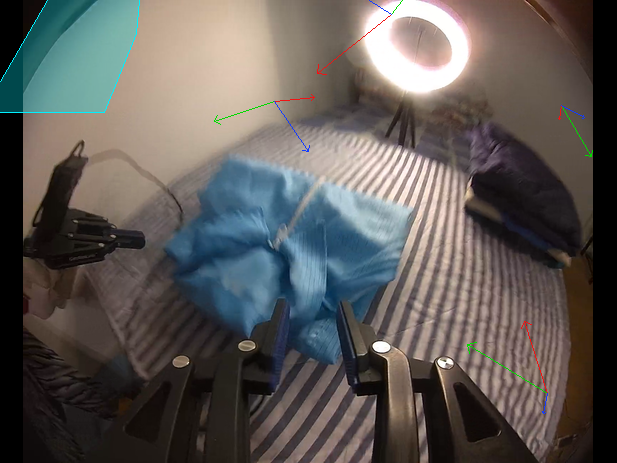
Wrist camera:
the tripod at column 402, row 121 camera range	0.54 m
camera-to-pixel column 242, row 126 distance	0.63 m
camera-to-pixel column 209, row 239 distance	0.25 m
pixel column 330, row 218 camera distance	0.27 m
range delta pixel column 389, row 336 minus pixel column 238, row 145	-0.32 m
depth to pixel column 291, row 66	0.67 m
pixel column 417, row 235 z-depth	0.32 m
